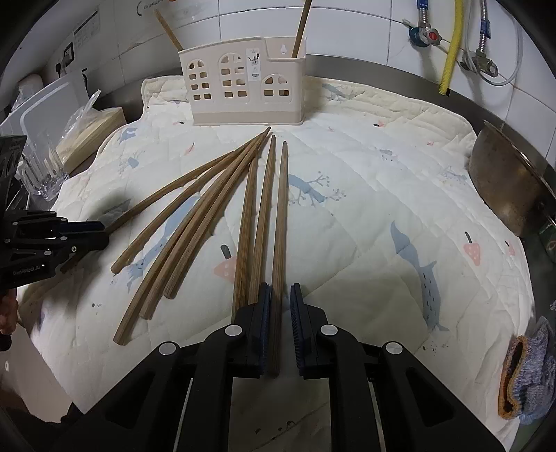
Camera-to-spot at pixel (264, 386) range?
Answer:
I'd say 9.1 centimeters.
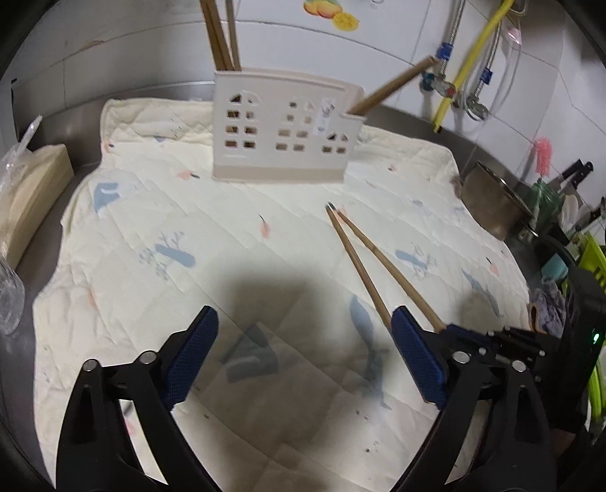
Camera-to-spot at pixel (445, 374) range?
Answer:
I'd say 6.0 centimeters.
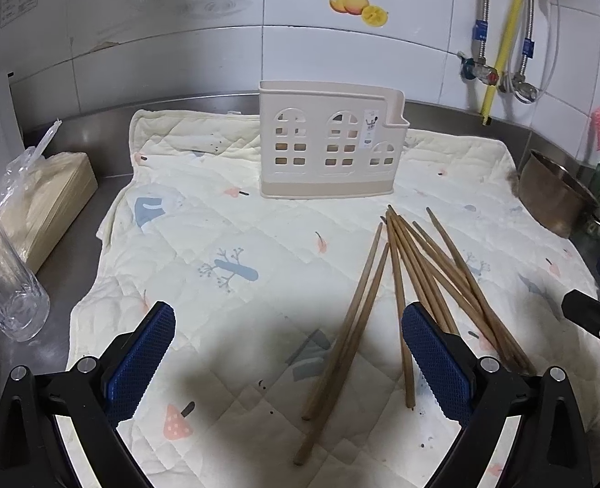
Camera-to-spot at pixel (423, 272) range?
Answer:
I'd say 27.3 centimeters.
